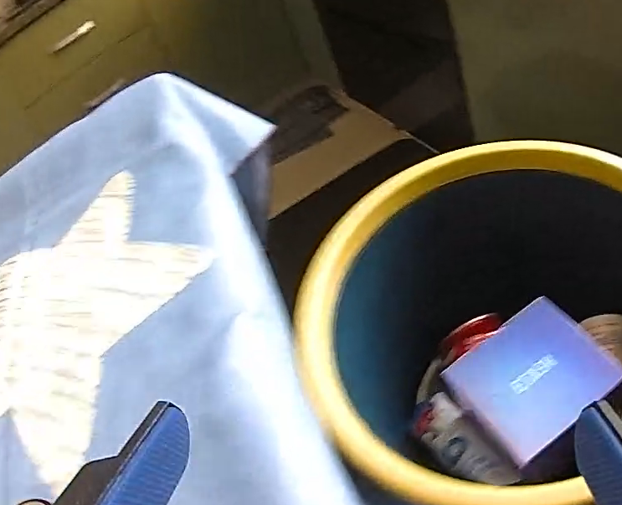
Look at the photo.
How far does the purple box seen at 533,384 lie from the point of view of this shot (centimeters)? About 24.7 cm from the camera.
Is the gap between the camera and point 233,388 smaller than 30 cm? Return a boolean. true
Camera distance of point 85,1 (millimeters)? It's 1275 mm away.
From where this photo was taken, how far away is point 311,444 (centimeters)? Roughly 19.5 cm from the viewpoint.
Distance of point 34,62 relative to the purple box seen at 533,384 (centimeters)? Close to 155.0 cm.
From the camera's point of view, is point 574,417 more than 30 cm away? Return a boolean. false
